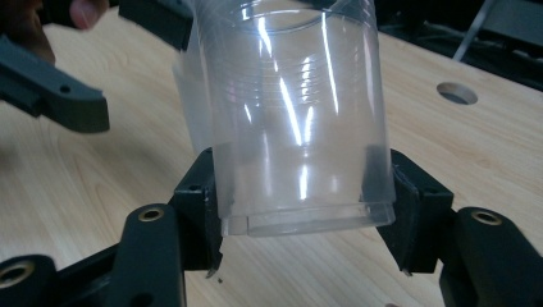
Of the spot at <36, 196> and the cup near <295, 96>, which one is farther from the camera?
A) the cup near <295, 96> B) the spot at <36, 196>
B
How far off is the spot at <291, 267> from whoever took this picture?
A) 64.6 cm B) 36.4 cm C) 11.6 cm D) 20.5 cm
D
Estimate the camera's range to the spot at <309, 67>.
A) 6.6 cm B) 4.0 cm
A
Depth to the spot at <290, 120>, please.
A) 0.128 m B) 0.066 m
B
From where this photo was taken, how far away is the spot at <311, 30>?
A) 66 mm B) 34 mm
A
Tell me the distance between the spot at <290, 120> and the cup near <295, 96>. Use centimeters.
0.6 cm.
